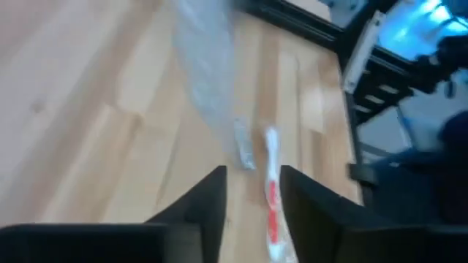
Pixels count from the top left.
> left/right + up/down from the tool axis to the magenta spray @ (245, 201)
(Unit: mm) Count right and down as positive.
No magenta spray in this image.
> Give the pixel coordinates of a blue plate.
Not visible.
> Locate the red stick and estimate the distance from the camera (mm).
(272, 204), 289 mm
